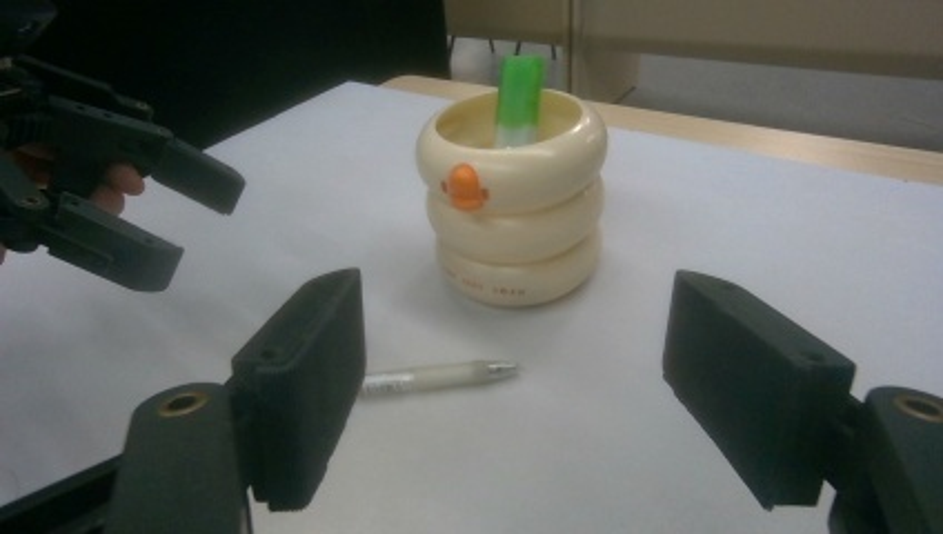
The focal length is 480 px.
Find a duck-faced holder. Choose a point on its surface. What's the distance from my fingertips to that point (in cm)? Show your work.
Where the fingertips would meet: pixel (508, 304), depth ≈ 11.2 cm
Duck-faced holder: pixel (514, 196), depth ≈ 22.9 cm
Forward = object depth - fingertip depth = 22.9 - 11.2 = 11.7 cm
Right of the fingertips ≈ 1.2 cm
Down from the fingertips ≈ -4.2 cm
Straight-line distance = √(forward² + right² + down²) = √(11.7² + 1.2² + (-4.2)²) = 12.5 cm
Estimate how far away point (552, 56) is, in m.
2.62
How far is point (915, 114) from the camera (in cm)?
177.4
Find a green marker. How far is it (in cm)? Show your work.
Location: (521, 67)
Edges: (499, 99), (539, 105)
Size in the image = √((539 - 499)² + (105 - 99)²) = 40 px
Real size ≈ 2.2 cm
Depth = focal length · real size / size in the image = 480 · 2.2 / 40 = 26.4 cm
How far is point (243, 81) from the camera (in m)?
0.89
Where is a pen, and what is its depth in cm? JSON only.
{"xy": [417, 379], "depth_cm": 24.3}
